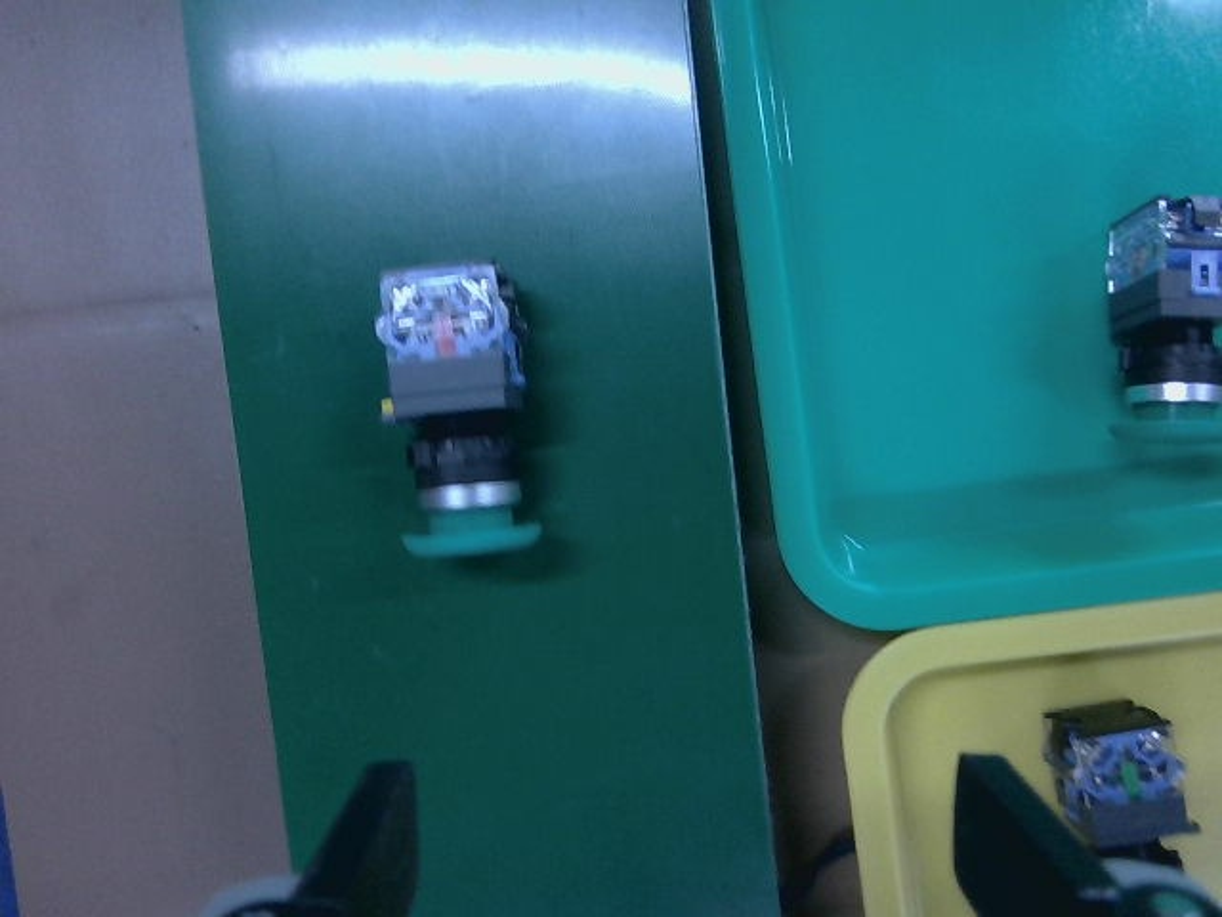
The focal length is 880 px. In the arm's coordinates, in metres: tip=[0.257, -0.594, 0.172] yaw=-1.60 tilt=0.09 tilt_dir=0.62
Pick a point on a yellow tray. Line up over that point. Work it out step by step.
Yellow tray: at (951, 688)
Where the gripper would land: (676, 650)
Offset right in the picture ≈ 0.101 m
Offset up in the picture ≈ -0.031 m
Picture right, in the arm's axes = (cos(yaw), sin(yaw)) = (cos(-1.60), sin(-1.60)) = (-0.029, -1.000)
Picture up, in the arm's axes = (-sin(yaw), cos(yaw)) = (1.000, -0.029)
Move = offset right · picture right + offset up · picture up = 0.101 · (-0.029, -1.000) + (-0.031) · (1.000, -0.029) = (-0.034, -0.100) m
New position = tip + move = (0.257, -0.594) + (-0.034, -0.100) = (0.223, -0.694) m
Length of the move = √((-0.034)² + (-0.100)²) = 0.106 m
Lined up before the move (within 0.02 m)? 0.106 ≥ 0.02, so no
